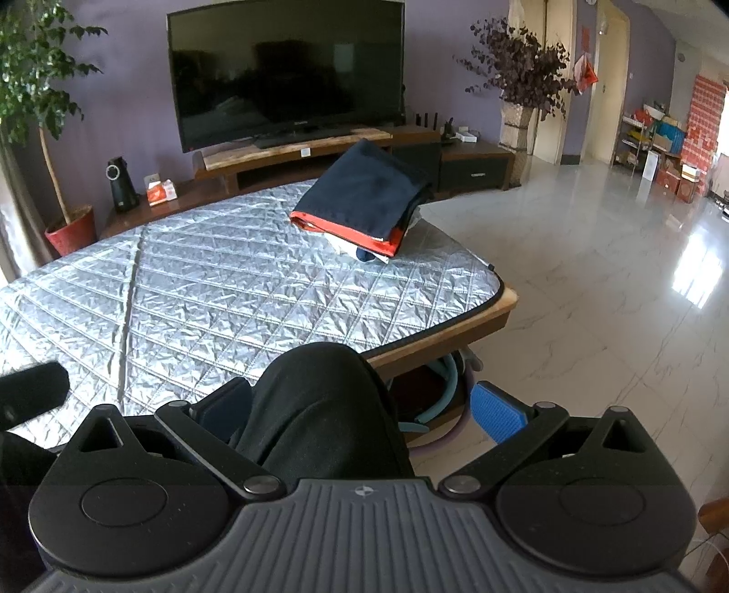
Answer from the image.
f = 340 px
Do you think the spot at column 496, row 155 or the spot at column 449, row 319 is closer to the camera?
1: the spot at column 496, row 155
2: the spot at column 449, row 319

2

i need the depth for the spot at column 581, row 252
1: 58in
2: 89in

1

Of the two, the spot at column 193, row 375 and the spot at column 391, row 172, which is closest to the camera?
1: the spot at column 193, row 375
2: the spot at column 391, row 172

1

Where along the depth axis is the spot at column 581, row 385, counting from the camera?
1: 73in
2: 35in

2

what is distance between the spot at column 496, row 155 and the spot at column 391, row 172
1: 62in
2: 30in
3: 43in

1

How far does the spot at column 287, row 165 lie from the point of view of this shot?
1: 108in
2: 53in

2

